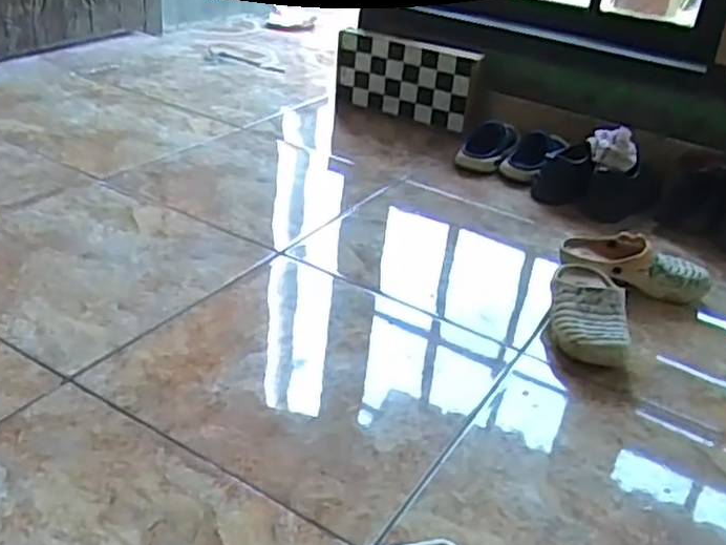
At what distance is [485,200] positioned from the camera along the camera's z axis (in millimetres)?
1408

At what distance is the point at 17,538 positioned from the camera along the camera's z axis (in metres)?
0.648

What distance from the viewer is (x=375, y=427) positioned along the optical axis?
0.819 metres

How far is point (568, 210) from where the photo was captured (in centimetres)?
140.6

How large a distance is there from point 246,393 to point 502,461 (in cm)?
30.0

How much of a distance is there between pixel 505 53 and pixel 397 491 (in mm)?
1133

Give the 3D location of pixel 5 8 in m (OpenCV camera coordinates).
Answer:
(-0.876, -0.646, 1.779)

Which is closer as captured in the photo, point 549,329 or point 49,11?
point 549,329

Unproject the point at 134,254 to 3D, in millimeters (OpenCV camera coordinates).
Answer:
(-342, -27, 1089)

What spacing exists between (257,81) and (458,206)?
788mm

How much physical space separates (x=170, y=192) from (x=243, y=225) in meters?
0.158

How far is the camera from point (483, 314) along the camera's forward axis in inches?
77.36

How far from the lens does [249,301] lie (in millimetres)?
1012

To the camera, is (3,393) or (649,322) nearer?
(3,393)

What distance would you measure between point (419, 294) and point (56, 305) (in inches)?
49.70

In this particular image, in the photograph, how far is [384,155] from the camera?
1.527m

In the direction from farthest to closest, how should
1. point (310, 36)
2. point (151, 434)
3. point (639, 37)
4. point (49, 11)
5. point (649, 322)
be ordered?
1. point (310, 36)
2. point (49, 11)
3. point (639, 37)
4. point (649, 322)
5. point (151, 434)

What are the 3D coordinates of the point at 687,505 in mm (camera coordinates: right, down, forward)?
(337, 242, 764)

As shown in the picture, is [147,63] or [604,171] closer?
[604,171]

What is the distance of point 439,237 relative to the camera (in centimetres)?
203.8

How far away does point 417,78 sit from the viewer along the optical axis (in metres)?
1.685

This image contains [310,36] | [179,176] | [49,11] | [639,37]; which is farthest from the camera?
[310,36]

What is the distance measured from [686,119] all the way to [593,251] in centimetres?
51.1
